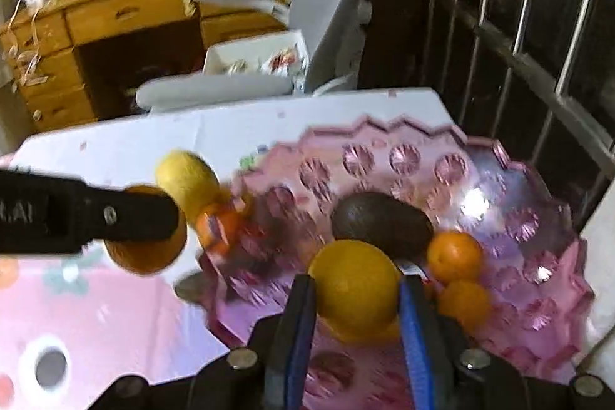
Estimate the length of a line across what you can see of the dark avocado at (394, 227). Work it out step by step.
Actual size ≈ 8.1 cm
Opposite edges: (335, 208), (430, 239)
Size in the image = √((430 - 335)² + (239 - 208)²) = 100 px
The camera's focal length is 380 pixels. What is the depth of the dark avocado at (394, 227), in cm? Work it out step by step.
Distance = focal length · actual size / size in the image = 380 · 8.1 / 100 = 30.8 cm
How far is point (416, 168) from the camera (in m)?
0.354
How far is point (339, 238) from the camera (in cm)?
30.0
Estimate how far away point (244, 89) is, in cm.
50.9
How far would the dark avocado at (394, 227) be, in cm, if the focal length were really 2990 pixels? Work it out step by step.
Distance = focal length · actual size / size in the image = 2990 · 8.1 / 100 = 242.2 cm
